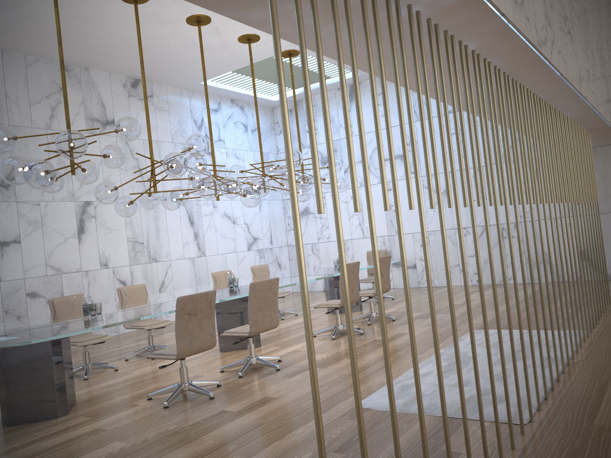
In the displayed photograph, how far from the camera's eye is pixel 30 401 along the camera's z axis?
4.82 metres

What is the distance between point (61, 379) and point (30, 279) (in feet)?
14.1

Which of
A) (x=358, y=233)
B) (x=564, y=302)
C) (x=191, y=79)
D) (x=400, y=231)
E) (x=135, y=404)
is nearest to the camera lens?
(x=400, y=231)

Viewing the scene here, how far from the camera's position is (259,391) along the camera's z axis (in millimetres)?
5013

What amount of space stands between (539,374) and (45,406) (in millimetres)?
4413

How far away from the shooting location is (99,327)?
14.9ft

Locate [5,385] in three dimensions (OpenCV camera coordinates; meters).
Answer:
(-2.71, 1.41, 4.78)

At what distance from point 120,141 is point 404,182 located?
620 centimetres

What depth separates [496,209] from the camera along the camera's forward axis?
3.38 meters

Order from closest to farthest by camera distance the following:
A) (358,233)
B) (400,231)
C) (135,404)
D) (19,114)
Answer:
1. (400,231)
2. (135,404)
3. (19,114)
4. (358,233)

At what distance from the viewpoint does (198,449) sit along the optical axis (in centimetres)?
371

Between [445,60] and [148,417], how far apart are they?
3759 millimetres

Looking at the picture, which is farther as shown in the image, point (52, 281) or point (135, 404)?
point (52, 281)

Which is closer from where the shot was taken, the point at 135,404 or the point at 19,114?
the point at 135,404

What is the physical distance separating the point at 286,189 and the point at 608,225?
6.10m

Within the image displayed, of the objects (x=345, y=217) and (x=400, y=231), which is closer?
(x=400, y=231)

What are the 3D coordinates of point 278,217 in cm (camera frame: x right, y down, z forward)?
(-70, -31, 1403)

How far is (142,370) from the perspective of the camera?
6537 millimetres

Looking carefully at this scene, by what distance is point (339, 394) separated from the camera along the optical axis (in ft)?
15.2

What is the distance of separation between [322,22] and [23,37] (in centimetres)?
737

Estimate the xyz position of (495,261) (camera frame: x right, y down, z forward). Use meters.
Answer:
(3.98, 0.68, 11.07)

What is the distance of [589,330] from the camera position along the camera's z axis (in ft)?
19.8

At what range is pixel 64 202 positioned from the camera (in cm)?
920
